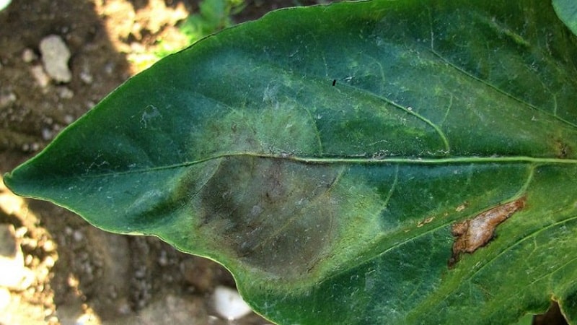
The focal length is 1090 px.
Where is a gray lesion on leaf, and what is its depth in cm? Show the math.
Location: (270, 212)
Edge pixels: (198, 193), (334, 228)
Apparent span = sqrt((334 - 198)**2 + (228 - 193)**2) = 140 px
Real span ~ 2.6 cm
Distance = focal length * real span / apparent span = 1090 * 2.6 / 140 = 20.2 cm
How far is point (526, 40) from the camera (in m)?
0.210
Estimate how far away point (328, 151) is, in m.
0.204
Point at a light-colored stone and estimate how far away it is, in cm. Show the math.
Location: (55, 58)
Edge pixels: (48, 35), (63, 81)
Apparent span = sqrt((63 - 48)**2 + (81 - 35)**2) = 48 px
Real span ~ 1.3 cm
Distance = focal length * real span / apparent span = 1090 * 1.3 / 48 = 29.5 cm
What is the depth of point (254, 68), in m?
0.202
